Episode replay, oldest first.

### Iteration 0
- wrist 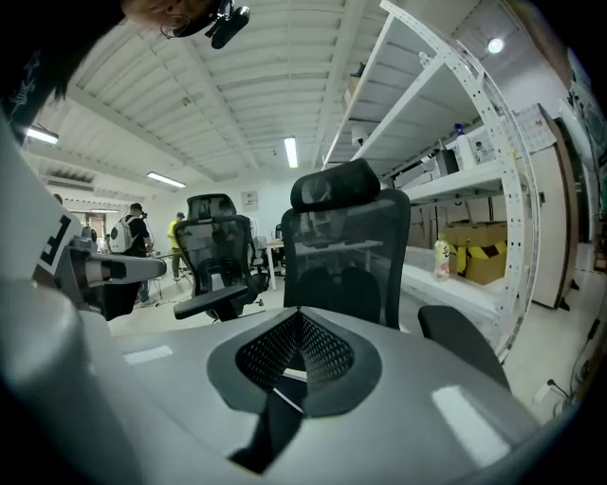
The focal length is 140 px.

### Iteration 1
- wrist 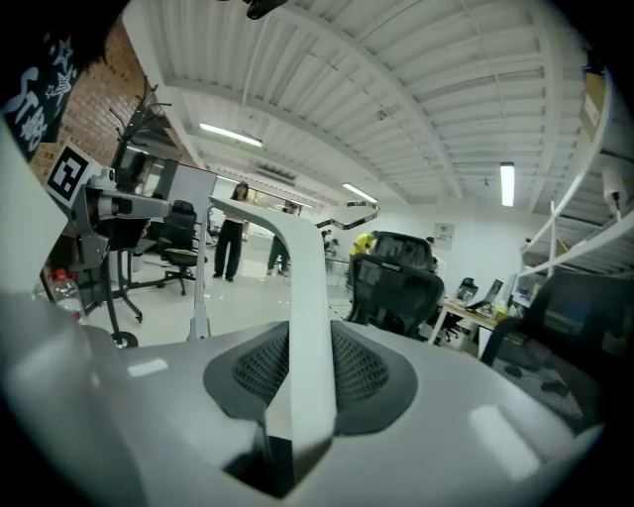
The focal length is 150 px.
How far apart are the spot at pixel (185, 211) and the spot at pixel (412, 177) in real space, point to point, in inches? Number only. 158
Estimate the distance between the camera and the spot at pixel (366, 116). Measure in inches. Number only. 61
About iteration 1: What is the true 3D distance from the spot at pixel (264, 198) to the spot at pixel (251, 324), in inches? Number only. 178
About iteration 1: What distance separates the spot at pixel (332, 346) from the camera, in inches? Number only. 4
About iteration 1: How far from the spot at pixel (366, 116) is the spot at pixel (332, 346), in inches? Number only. 96
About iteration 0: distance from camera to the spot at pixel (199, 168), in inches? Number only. 113
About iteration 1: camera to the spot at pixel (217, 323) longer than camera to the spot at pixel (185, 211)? No
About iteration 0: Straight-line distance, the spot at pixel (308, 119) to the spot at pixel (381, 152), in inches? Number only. 75
